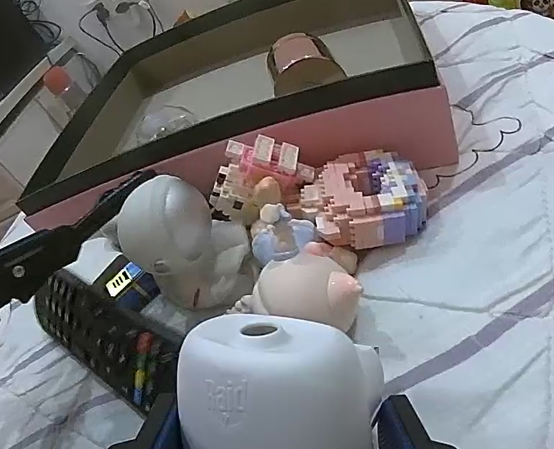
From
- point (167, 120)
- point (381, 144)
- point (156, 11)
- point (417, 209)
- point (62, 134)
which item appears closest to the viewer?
point (417, 209)

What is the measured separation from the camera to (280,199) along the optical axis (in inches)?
8.09

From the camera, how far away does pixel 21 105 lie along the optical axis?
106.4 centimetres

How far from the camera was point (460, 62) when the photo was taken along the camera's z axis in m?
0.273

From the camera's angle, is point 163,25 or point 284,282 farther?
point 163,25

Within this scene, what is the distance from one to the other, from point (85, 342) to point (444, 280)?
0.565 ft

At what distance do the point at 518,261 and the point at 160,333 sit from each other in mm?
151

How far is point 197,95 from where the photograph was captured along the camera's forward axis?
15.45 inches

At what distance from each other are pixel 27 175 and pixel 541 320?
3.881ft

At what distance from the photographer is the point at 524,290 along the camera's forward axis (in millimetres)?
151

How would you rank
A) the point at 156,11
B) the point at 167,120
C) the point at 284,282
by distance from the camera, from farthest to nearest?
the point at 156,11 > the point at 167,120 > the point at 284,282

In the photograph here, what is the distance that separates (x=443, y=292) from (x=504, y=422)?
5.9 centimetres

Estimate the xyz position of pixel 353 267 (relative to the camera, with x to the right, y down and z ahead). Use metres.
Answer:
(0.033, 0.018, 0.190)

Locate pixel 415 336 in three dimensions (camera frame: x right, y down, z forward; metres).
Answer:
(0.052, 0.041, 0.157)

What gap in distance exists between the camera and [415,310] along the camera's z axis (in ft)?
0.542

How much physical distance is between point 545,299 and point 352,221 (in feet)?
0.279

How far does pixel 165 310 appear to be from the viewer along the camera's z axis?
0.223 metres

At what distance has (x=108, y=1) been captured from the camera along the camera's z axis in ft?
3.778

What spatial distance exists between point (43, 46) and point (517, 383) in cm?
145.9

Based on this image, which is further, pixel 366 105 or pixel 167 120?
pixel 167 120

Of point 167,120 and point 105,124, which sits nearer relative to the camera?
point 167,120

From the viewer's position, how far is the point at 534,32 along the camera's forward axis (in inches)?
10.61

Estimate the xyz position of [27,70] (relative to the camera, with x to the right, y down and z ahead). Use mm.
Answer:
(-726, -484, 1112)
